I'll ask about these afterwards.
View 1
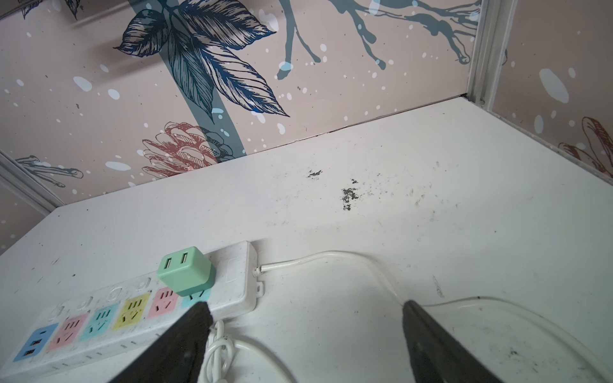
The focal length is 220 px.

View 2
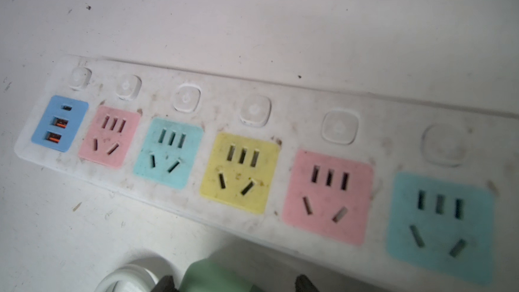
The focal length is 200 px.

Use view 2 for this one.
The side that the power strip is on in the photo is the right.
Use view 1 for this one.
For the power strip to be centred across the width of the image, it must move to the right.
